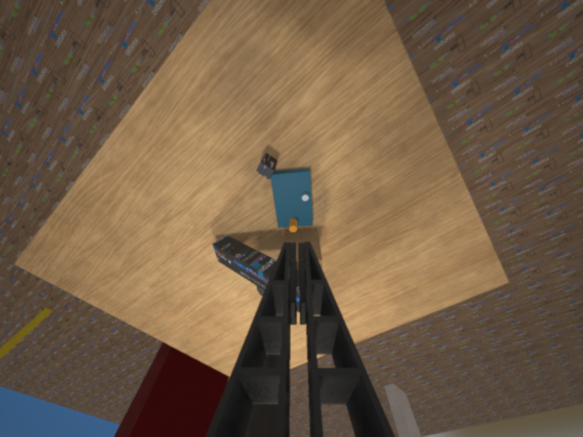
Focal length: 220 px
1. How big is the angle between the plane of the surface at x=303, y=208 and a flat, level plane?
0°
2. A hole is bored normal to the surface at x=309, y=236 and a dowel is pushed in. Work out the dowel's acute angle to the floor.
0°
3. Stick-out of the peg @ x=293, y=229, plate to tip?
2.5 centimetres
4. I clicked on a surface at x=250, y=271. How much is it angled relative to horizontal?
38°
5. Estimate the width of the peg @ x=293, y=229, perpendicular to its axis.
1.3 centimetres
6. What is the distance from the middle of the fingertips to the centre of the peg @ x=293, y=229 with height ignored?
14.3 centimetres
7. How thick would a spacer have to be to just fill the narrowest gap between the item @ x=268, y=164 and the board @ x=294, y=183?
0.5 centimetres
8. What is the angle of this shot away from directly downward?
31°
